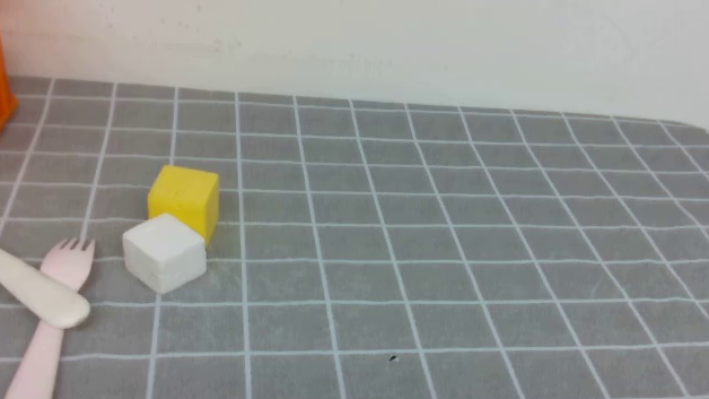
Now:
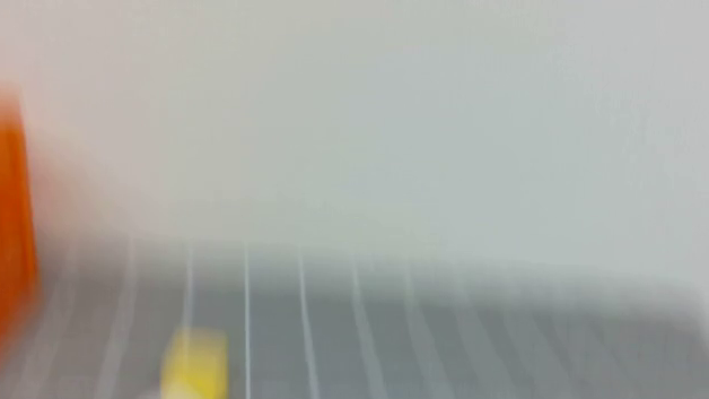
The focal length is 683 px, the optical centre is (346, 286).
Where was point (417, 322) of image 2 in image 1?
[417, 139]
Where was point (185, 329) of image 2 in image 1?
[173, 159]
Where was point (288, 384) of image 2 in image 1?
[285, 209]
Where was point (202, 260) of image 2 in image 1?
[185, 84]
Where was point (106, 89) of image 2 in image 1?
out of view
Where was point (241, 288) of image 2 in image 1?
[228, 113]
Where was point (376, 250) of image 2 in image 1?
[371, 63]
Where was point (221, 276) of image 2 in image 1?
[207, 100]
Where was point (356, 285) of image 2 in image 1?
[351, 103]
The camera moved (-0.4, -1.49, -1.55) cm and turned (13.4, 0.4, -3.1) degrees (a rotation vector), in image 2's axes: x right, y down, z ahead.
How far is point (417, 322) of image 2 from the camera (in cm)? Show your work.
Match in image 1: (417, 139)
Lens distortion: small
Corrected for the turn = (417, 139) rotated by (-13.4, -0.4, 3.1) degrees = (414, 305)
Parallax in y = 305 - 322 = -17 px
Pixels from centre = 305 - 286 = 19 px
Depth = (focal length * move down - pixels from centre * move ahead) / parallax = (683 * (-1.49) - 19 * (-1.55)) / (-17) = (-1017.67 - (-29.45)) / (-17) = -988.22 / (-17) = 58.1 cm
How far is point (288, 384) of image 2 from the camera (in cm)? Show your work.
Match in image 1: (285, 209)
Lens distortion: small
Corrected for the turn = (285, 209) rotated by (-13.4, -0.4, 3.1) degrees = (280, 366)
Parallax in y = 366 - 384 = -18 px
Pixels from centre = 366 - 286 = 80 px
Depth = (focal length * move down - pixels from centre * move ahead) / parallax = (683 * (-1.49) - 80 * (-1.55)) / (-18) = (-1017.67 - (-124)) / (-18) = -893.67 / (-18) = 49.6 cm
